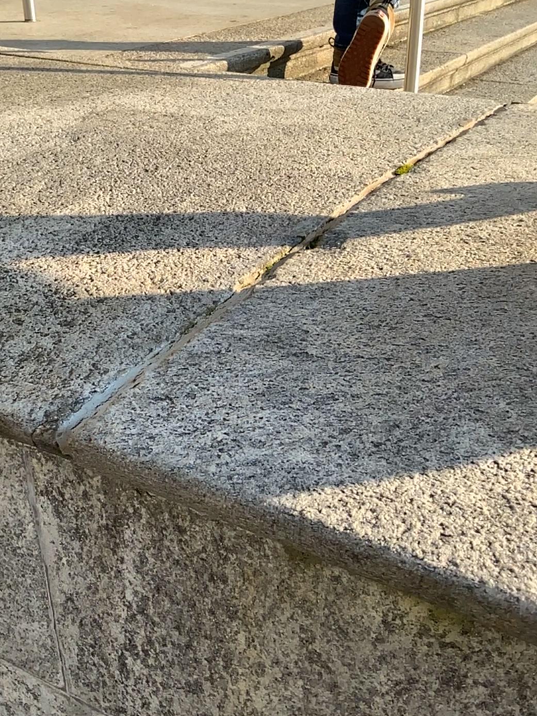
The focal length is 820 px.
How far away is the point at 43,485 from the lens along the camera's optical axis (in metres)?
0.94

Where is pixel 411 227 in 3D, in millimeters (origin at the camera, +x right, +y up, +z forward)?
(182, 167, 1048)

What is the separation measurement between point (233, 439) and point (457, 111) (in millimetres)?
1199

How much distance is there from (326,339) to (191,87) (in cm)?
124

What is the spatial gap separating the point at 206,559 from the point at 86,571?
0.20 m

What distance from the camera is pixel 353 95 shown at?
1792mm

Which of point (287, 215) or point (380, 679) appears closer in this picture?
point (380, 679)

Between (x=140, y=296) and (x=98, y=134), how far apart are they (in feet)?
2.18

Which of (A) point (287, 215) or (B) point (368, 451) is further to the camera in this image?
(A) point (287, 215)

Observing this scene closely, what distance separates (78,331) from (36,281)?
0.13 m

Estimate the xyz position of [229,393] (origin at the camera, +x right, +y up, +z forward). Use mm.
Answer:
(-34, -31, 724)

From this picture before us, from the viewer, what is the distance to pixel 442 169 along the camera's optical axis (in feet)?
4.18

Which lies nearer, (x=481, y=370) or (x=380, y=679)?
(x=481, y=370)

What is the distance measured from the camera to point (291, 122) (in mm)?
1545

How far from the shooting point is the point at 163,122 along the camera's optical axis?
60.2 inches

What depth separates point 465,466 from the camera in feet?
2.07

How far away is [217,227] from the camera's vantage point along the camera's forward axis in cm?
106

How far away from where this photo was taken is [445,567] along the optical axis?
55 cm

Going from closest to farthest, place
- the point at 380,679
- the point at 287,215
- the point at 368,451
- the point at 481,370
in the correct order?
the point at 368,451 < the point at 481,370 < the point at 380,679 < the point at 287,215

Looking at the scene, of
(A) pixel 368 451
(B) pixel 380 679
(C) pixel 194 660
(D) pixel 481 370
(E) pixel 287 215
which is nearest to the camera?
(A) pixel 368 451

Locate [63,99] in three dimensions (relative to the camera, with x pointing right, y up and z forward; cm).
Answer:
(-43, 54, 171)

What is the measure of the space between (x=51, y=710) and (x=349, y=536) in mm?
802

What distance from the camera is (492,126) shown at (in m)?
1.53
